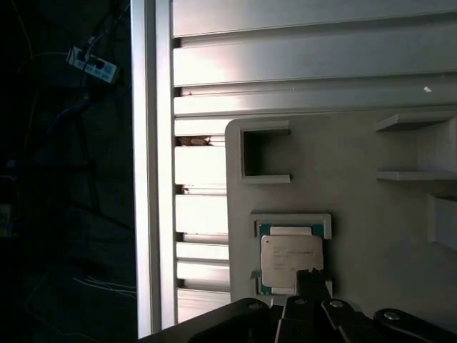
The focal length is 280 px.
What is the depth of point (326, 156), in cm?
20.3
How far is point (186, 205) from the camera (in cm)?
23.0
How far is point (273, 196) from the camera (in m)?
0.211
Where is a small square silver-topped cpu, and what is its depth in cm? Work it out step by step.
Position in the image: (286, 255)
Endpoints: (260, 261), (323, 261)
Apparent size = 323 − 260 = 63 px
True size ≈ 4.2 cm
Distance from the camera = focal length × true size ÷ apparent size = 280 × 4.2 ÷ 63 = 18.7 cm
